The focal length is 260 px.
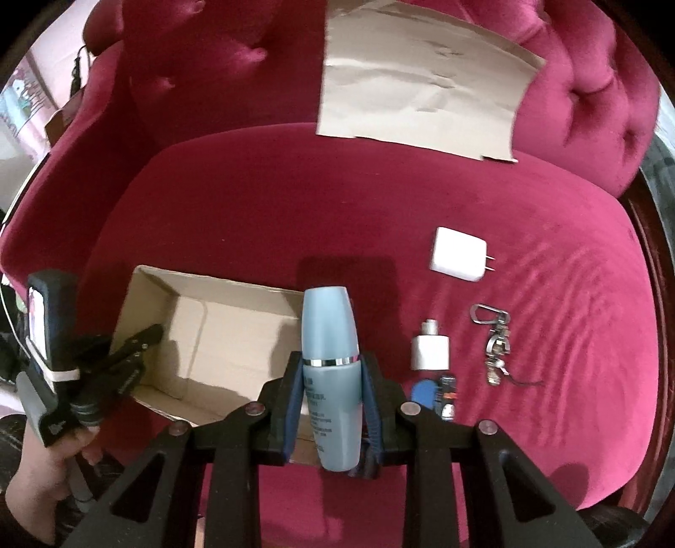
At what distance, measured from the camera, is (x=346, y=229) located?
0.274 metres

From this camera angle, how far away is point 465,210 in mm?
272

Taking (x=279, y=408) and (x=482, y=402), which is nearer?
(x=279, y=408)

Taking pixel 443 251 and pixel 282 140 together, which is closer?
pixel 443 251

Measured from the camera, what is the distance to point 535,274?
23.8 cm

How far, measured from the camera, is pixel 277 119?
367 mm

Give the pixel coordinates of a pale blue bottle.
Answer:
[331,362]

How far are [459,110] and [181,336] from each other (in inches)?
19.01

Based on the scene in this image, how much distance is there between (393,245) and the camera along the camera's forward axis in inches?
10.38

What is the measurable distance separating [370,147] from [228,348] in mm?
311

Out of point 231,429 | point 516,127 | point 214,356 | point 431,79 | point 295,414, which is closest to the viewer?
point 231,429

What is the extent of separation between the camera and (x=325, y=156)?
31.7 cm

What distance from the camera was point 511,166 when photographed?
0.295 meters

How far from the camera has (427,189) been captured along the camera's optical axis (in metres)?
0.286

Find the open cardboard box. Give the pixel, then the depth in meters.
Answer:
(228, 337), 0.239 meters

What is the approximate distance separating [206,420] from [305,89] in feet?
1.472

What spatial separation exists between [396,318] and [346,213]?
129 mm

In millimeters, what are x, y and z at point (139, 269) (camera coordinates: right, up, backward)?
(-191, 22, -202)

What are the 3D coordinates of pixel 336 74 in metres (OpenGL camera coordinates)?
(0.003, 0.310, -0.274)
